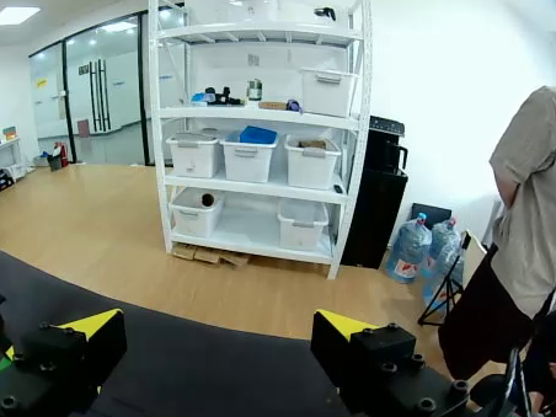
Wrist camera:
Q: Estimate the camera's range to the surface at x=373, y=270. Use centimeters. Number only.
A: 175
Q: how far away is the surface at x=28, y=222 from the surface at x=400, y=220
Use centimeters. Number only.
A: 351
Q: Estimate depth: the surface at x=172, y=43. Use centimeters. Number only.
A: 138
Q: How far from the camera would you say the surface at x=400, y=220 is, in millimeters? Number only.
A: 1975
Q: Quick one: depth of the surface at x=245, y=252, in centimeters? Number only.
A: 161
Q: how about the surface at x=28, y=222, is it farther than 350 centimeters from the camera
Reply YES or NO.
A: NO
